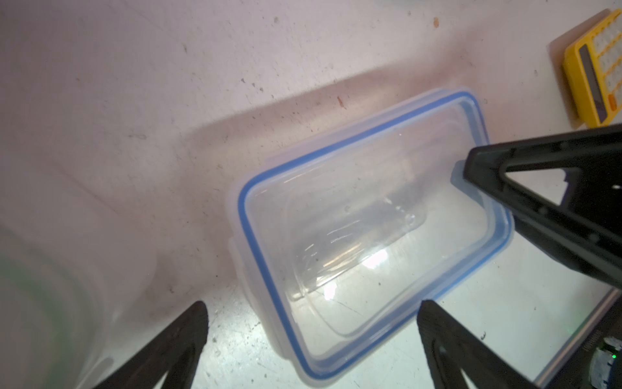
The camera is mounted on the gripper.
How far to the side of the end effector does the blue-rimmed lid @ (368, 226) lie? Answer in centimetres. 4.0 centimetres right
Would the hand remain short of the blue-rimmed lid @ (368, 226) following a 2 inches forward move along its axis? Yes
